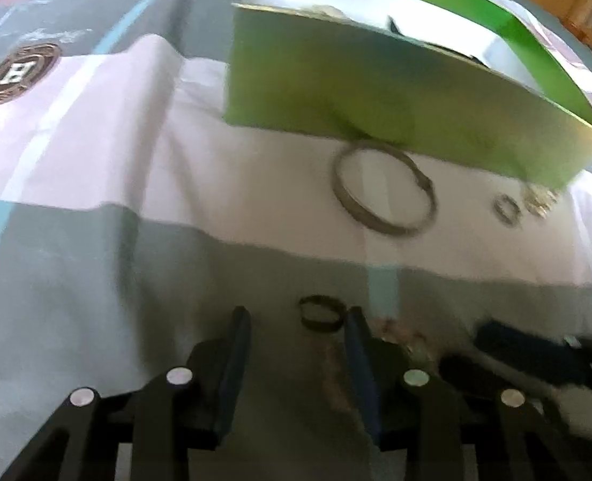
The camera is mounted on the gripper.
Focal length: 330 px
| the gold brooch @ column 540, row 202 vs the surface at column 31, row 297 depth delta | 3.6 inches. |
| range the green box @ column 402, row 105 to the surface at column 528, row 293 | 5.2 inches. |
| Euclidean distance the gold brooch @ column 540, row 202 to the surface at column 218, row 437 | 10.1 inches. |
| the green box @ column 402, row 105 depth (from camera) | 6.1 inches. |
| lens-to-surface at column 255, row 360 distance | 4.7 inches. |
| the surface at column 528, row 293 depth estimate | 6.3 inches. |
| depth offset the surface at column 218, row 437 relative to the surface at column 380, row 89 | -3.2 inches. |
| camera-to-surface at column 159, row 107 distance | 6.4 inches. |
